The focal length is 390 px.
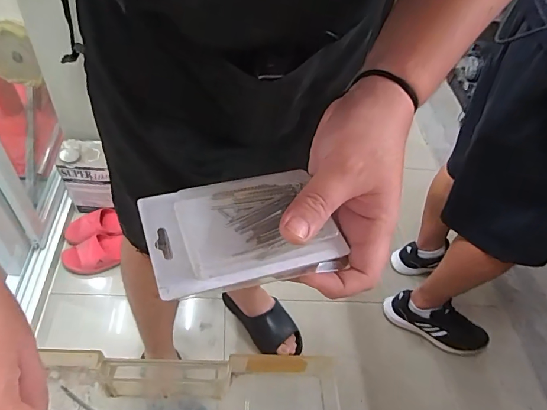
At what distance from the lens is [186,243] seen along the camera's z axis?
0.861 feet

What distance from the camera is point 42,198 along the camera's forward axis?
1.16m

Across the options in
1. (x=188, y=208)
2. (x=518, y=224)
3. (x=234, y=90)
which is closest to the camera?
(x=188, y=208)

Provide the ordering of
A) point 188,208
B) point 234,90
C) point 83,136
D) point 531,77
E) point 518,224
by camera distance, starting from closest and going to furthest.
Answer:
1. point 188,208
2. point 234,90
3. point 531,77
4. point 518,224
5. point 83,136

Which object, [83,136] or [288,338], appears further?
[83,136]

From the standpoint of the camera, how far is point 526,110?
727 millimetres

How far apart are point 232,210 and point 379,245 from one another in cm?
10.7

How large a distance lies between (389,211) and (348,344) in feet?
2.88

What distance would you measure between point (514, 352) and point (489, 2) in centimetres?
114.7

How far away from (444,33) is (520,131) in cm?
54.7

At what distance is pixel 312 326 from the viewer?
105.2cm

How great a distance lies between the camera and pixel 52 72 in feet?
3.09

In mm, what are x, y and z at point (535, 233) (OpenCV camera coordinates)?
(508, 60, 798)

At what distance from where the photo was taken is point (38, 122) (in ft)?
5.14

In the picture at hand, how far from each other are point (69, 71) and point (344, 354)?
1001mm

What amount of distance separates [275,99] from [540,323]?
118.7cm

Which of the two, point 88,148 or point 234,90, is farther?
point 88,148

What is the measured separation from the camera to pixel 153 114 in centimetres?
46.0

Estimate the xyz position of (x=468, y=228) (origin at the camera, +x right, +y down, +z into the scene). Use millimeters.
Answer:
(395, 51, 826)

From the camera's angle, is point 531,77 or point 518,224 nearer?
point 531,77

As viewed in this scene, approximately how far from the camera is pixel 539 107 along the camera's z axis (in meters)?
0.71

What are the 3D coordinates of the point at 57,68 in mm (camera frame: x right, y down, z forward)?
(-522, -325, 928)

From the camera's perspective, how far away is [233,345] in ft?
3.32
